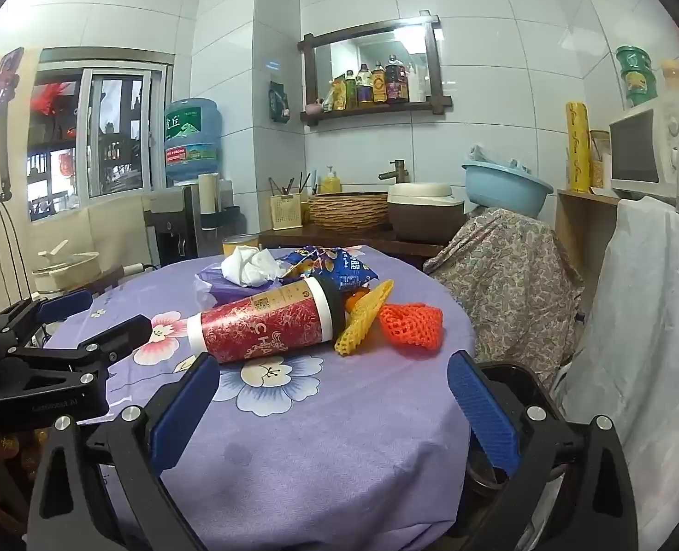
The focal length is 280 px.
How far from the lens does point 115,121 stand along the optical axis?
96.7 cm

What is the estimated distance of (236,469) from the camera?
178 millimetres

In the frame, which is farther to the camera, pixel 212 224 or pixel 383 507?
pixel 212 224

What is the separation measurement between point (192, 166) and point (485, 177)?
3.858 feet

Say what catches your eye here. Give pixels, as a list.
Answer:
- dark bin (511, 381)

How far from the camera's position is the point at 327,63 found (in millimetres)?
1254

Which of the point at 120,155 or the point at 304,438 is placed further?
the point at 120,155

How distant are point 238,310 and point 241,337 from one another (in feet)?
0.104

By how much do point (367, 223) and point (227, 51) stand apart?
3.750ft

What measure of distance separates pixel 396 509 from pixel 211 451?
167 mm

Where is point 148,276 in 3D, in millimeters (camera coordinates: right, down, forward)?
(-500, 5, 621)

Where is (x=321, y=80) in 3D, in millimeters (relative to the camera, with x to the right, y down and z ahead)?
(-94, -1081, 1297)

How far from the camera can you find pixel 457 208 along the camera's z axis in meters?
0.830

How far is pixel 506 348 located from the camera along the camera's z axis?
77.9cm

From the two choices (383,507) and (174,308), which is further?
(174,308)

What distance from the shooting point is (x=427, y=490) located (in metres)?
0.192

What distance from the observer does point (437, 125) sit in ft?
3.662

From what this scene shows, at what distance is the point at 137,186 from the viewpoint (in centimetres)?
116.1
